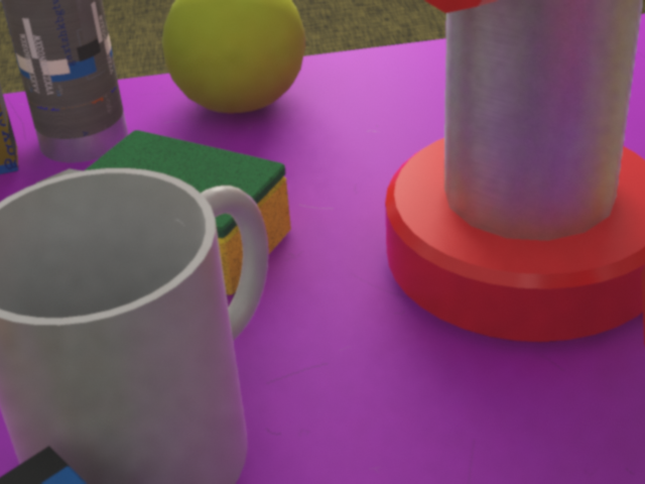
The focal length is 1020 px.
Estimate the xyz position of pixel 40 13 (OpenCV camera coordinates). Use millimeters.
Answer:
(-139, -113, 496)

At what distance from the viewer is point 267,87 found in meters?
0.549

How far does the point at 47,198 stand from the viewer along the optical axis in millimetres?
348

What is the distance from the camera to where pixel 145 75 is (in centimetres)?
223.3

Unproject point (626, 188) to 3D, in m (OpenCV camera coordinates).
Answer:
(0.129, -0.023, 0.436)

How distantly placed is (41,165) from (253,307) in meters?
0.208

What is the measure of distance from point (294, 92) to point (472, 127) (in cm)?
22.0

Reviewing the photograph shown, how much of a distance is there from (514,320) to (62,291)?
0.573ft

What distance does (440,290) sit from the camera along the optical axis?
41.3cm

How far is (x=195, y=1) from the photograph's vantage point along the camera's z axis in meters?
0.540

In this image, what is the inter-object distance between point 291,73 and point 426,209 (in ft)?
0.524

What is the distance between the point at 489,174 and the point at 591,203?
42 mm

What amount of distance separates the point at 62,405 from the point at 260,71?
277mm

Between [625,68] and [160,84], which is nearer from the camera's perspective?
[625,68]

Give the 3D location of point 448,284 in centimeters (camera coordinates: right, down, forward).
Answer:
(5.0, 1.7, 40.8)

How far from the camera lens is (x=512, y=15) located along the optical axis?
357 mm

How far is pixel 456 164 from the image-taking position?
41.5 cm

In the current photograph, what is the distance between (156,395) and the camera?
0.311 m

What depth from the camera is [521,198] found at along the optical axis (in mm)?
400
